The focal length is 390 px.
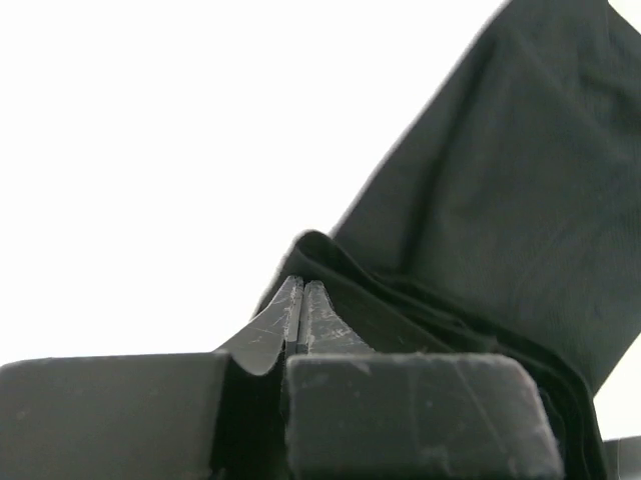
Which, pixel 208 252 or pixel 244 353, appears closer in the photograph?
pixel 244 353

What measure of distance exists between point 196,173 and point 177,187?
0.010m

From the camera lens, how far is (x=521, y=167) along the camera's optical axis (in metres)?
0.188

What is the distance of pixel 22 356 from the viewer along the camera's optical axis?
17.5cm

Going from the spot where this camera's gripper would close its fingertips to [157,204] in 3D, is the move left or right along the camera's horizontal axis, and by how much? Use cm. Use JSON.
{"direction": "left", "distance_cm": 6.5}

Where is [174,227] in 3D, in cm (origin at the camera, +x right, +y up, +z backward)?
(-6.5, 0.8, -17.2)

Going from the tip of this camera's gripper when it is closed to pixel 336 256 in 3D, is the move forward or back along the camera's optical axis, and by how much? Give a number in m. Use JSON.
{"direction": "forward", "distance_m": 0.029}

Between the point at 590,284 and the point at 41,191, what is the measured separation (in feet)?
0.869

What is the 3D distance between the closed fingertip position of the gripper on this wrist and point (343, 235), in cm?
4.0

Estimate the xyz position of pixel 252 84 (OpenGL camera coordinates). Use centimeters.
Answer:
(-2.9, 6.7, -16.2)

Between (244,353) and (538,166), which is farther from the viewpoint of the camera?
(538,166)

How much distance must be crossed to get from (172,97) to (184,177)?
3.2cm

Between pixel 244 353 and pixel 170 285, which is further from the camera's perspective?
pixel 170 285

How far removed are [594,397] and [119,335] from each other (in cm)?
25.5

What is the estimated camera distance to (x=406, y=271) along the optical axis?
0.607ft

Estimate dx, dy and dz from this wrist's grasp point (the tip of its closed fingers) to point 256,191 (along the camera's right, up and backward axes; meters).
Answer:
(-0.023, 0.040, -0.023)

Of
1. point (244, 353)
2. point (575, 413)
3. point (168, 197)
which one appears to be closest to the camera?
point (244, 353)

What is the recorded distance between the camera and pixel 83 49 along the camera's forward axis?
15.0 cm

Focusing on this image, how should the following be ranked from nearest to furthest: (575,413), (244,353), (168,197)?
(244,353)
(168,197)
(575,413)

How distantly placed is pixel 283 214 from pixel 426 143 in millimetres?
73

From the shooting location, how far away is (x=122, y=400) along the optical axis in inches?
1.25

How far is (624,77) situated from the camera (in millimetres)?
184

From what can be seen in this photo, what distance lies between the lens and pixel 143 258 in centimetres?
17.3

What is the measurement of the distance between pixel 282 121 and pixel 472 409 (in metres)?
0.154

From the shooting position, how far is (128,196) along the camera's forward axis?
0.165 meters

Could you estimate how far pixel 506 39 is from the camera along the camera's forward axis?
173mm

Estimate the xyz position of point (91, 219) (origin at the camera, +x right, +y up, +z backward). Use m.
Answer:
(-0.099, 0.011, -0.165)
